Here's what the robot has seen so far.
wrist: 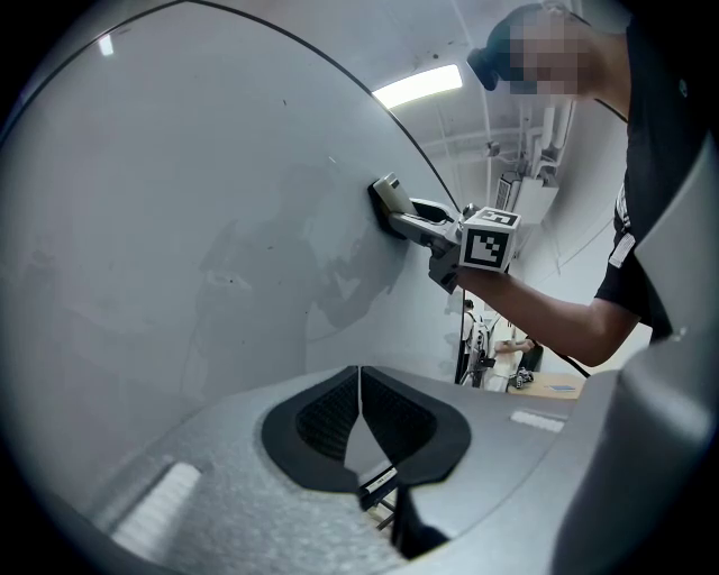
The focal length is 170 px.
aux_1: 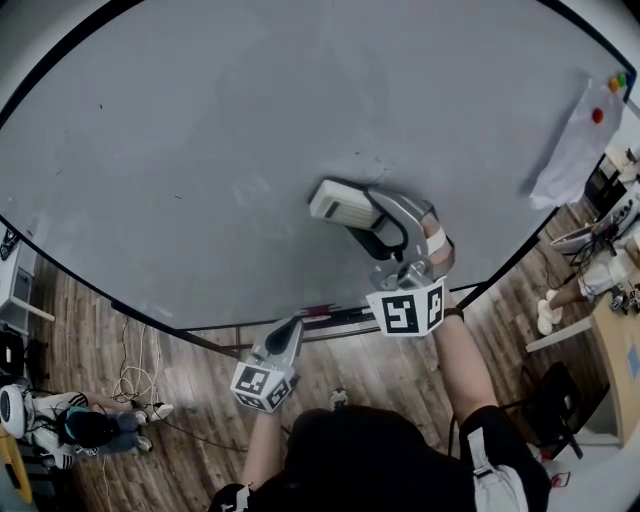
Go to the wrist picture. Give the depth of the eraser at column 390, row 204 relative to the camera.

Approx. 10.2 inches

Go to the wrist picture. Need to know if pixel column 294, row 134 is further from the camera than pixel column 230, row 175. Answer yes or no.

Yes

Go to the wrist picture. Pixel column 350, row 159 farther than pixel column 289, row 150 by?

Approx. 3.0 inches

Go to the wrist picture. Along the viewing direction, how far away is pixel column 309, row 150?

Approx. 8.1 inches

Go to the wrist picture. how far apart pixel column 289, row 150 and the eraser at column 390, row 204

Approx. 6.8 inches

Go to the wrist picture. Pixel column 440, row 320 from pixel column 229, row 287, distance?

Approx. 20.4 inches

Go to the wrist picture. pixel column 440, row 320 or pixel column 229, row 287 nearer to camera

Pixel column 229, row 287

